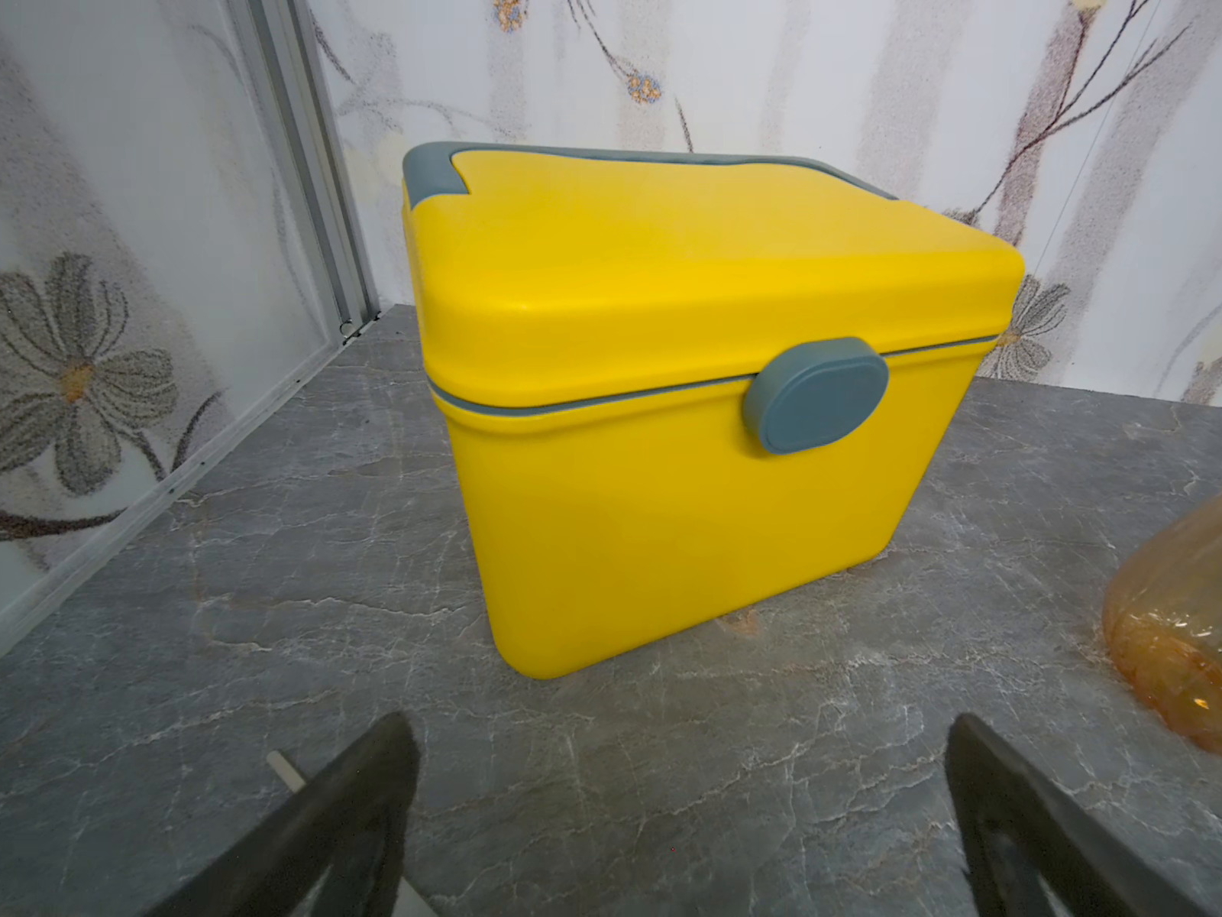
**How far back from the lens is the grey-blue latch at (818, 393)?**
14.8 cm

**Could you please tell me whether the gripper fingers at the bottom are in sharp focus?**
No, the gripper fingers look blurry.

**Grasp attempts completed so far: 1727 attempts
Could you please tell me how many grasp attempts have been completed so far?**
1727 attempts.

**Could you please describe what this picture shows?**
A yellow box with a grey-blue latch and trim sits on a grey marbled surface in front of floral-patterned walls, with a shiny, translucent amber object partly visible at the right edge and dark, blurry gripper fingers at the bottom.

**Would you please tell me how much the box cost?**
Sorry, the photo can't tell me that.

